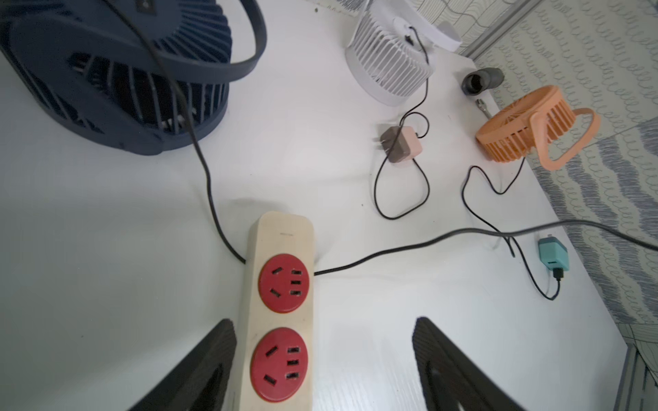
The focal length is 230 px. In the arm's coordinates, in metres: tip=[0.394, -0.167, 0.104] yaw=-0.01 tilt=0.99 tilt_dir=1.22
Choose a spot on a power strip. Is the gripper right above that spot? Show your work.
Power strip: at (270, 384)
Going straight down, the gripper lands at: (281, 325)
Offset right in the image: about -0.004 m
Offset up in the image: about -0.028 m
Image right, in the arm's axes = (cos(yaw), sin(yaw)) = (cos(-0.01), sin(-0.01)) = (1.000, -0.010)
Image up, in the arm's axes = (-sin(yaw), cos(yaw)) = (0.010, 1.000)
Move = offset right * image right + offset up * image up = -0.004 * (1.000, -0.010) + (-0.028) * (0.010, 1.000) = (-0.004, -0.028) m
Target = tip + move = (0.394, -0.167) + (-0.004, -0.028) = (0.390, -0.195) m
Length of the move = sqrt((-0.004)^2 + (-0.028)^2) = 0.028 m
Lined up (within 0.02 m)? 0.028 >= 0.02, so no
